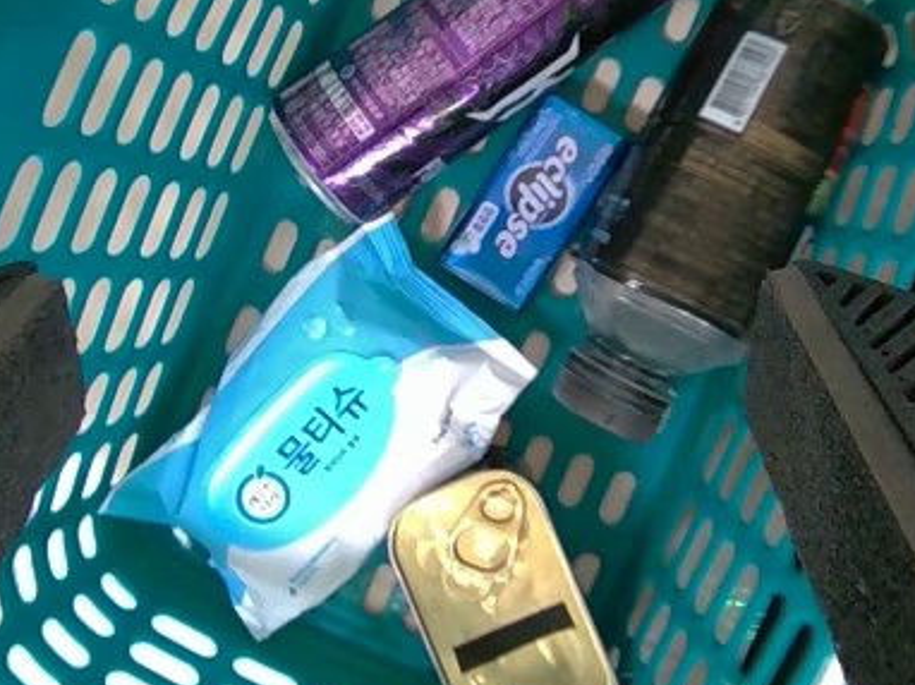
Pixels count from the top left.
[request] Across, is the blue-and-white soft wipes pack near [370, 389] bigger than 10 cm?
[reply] No.
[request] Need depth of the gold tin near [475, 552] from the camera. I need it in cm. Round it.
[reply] Estimated at 32 cm.
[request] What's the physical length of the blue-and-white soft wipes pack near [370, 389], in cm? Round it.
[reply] Around 12 cm long.
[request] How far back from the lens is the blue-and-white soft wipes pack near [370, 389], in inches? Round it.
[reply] Approximately 13 in.
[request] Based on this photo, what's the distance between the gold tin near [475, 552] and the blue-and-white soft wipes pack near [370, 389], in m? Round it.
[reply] Just about 0.07 m.
